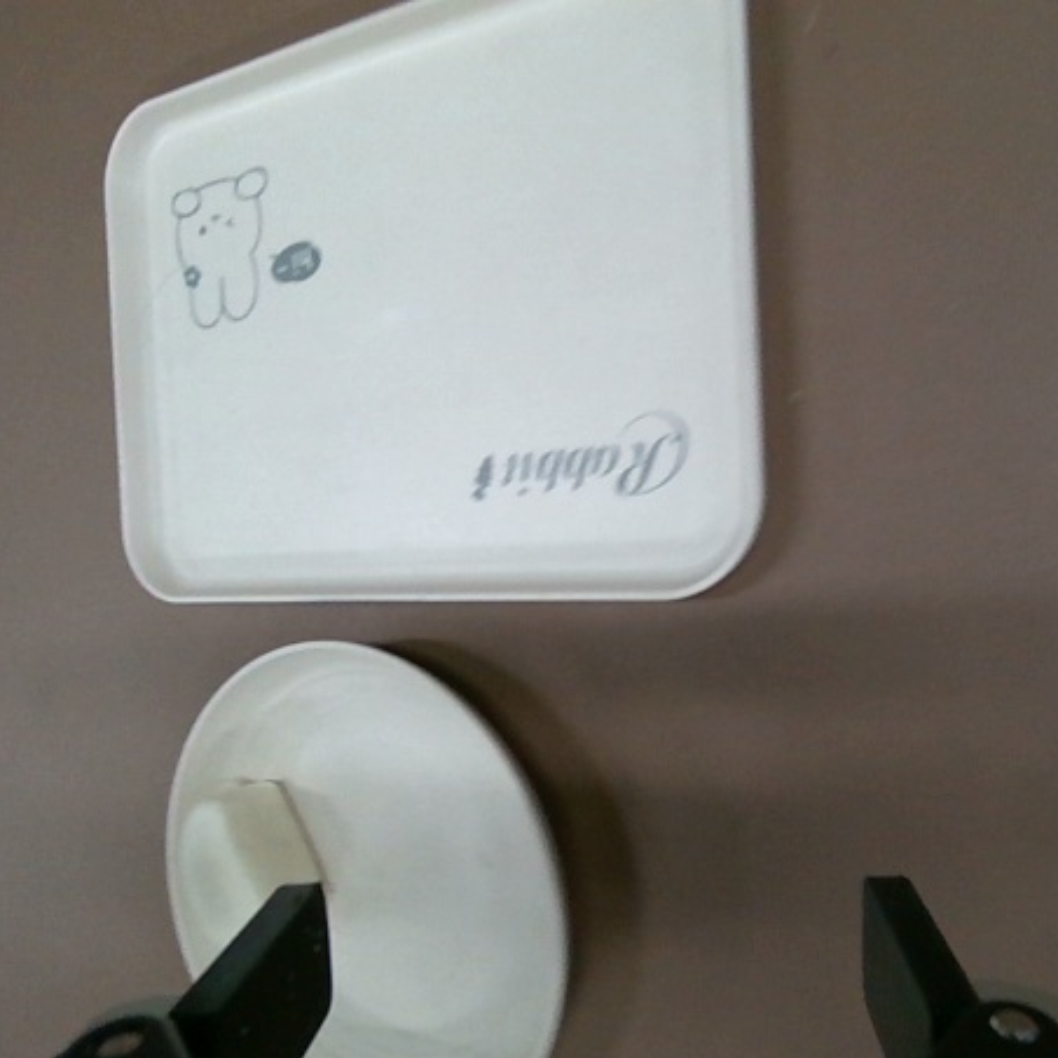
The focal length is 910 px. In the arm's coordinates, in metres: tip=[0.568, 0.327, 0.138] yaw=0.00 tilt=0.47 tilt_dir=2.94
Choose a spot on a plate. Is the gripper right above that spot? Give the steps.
Plate: at (452, 923)
Spot straight below the gripper: (815, 739)
Error right in the image ≈ -0.141 m
Error up in the image ≈ -0.081 m
Image right, in the arm's axes = (cos(yaw), sin(yaw)) = (cos(0.00), sin(0.00)) = (1.000, 0.000)
Image up, in the arm's axes = (-sin(yaw), cos(yaw)) = (0.000, 1.000)
Move = error right × image right + error up × image up = -0.141 × (1.000, 0.000) + (-0.081) × (0.000, 1.000) = (-0.141, -0.081) m
Goal = tip + move = (0.568, 0.327) + (-0.141, -0.081) = (0.427, 0.246) m
Distance to move = √((-0.141)² + (-0.081)²) = 0.163 m
Lined up (within 0.02 m)? 0.163 ≥ 0.02, so no
